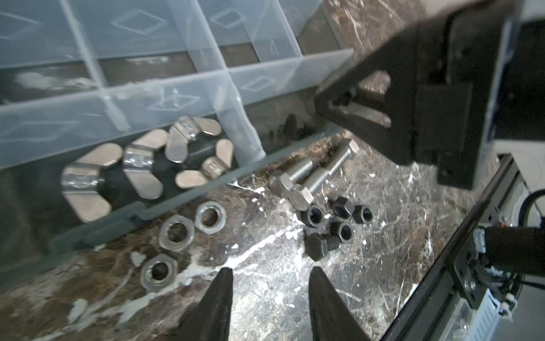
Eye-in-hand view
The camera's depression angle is 63 degrees.
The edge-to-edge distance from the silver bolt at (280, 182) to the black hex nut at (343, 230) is 60mm.
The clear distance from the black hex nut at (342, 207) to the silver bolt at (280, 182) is 43mm.
